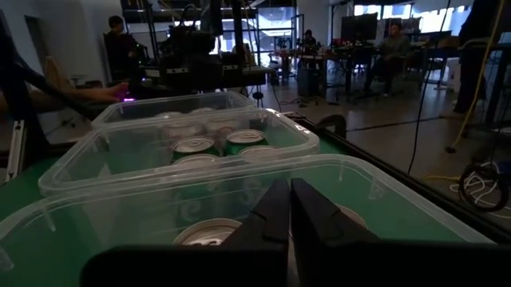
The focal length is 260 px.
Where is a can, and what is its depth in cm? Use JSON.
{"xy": [243, 139], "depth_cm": 34.3}
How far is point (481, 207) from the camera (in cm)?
171.5
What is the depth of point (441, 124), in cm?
338.0
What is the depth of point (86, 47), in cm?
409.2
